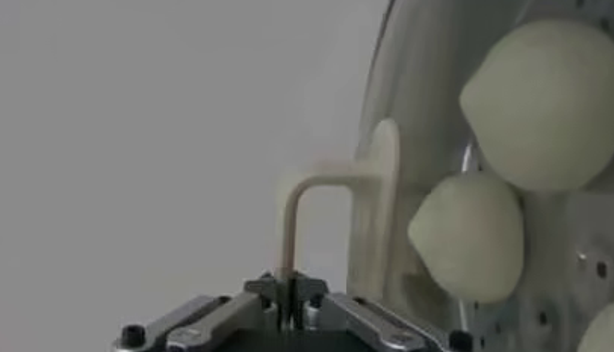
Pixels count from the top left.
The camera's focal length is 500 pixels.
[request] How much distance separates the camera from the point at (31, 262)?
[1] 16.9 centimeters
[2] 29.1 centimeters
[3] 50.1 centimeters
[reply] 3
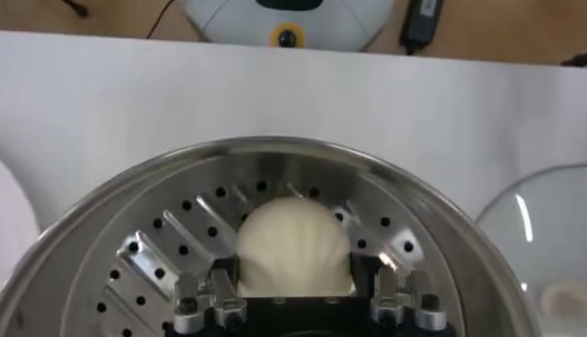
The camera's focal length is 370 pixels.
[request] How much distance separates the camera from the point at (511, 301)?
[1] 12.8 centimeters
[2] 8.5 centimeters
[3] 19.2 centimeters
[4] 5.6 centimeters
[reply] 3
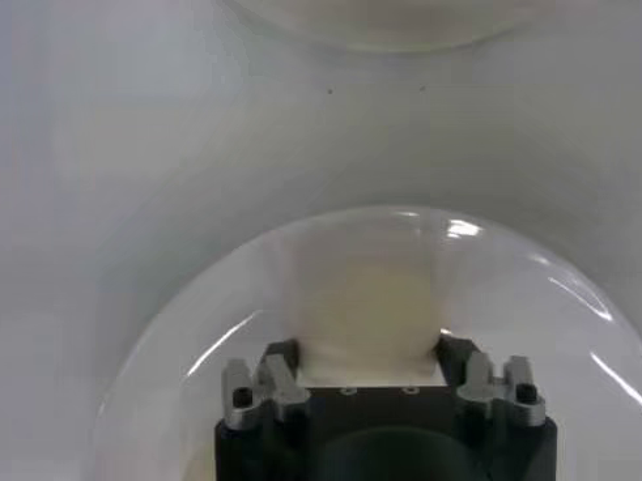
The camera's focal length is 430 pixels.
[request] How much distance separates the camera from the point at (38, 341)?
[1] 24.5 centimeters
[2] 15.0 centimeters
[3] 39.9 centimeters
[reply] 1
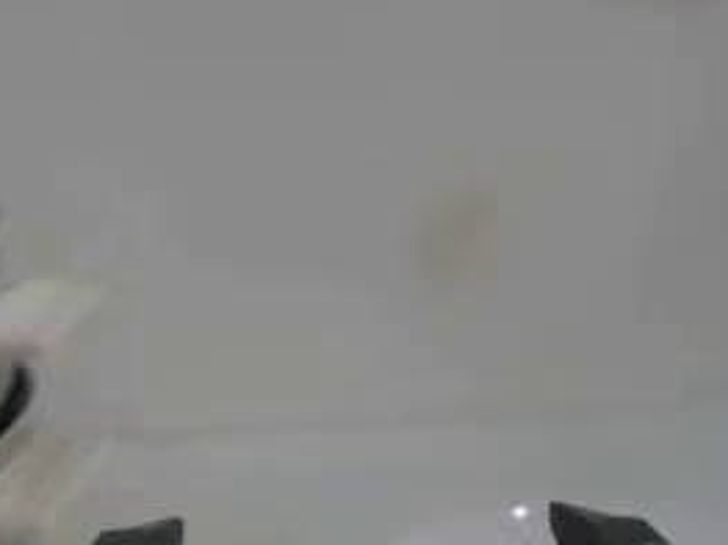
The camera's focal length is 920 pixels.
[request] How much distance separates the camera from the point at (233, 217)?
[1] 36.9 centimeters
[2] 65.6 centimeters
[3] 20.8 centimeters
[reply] 2
